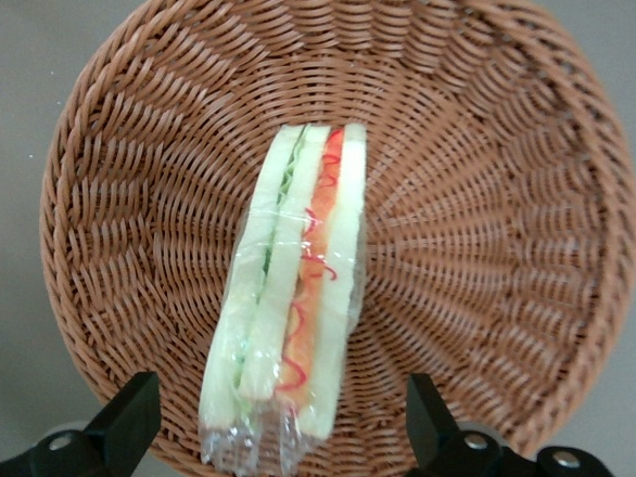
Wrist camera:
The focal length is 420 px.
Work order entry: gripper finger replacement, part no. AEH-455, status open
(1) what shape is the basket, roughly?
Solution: Round and shallow
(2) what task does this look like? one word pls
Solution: Picking
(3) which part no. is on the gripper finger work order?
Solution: The part number is AEH-455.
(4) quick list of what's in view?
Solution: A wrapped sandwich, a woven basket, a grey surface and two black gripper fingers.
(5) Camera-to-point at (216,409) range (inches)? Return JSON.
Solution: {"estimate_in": 5.6}
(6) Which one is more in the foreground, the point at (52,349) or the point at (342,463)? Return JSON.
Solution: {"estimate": "point at (342,463)"}
